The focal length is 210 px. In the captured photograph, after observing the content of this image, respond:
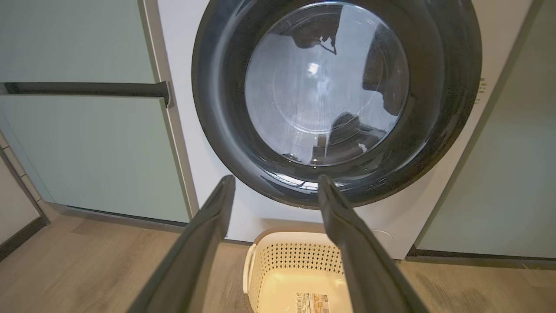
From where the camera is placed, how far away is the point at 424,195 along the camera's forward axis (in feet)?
1.586

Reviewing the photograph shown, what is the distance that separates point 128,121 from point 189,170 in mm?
183

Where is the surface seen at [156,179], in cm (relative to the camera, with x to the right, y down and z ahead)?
(-33.6, 7.6, 58.7)

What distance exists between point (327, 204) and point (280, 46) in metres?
0.370

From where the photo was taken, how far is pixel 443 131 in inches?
14.30

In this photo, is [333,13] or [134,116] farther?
[134,116]

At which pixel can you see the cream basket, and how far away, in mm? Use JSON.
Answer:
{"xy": [296, 261], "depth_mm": 599}

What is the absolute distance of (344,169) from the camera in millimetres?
467

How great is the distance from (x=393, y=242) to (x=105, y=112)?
0.816m

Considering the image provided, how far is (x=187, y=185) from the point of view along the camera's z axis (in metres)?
0.587

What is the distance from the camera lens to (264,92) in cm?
43.2

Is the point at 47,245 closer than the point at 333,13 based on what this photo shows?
No

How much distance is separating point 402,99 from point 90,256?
1010mm

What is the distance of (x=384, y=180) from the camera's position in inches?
17.12

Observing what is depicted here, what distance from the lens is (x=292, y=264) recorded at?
1.979 ft

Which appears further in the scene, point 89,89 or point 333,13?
point 89,89

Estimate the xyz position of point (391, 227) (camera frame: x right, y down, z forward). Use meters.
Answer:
(0.300, 0.195, 0.549)

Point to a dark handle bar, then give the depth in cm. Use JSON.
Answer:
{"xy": [87, 88], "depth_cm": 47.3}

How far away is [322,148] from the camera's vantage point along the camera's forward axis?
1.565 ft
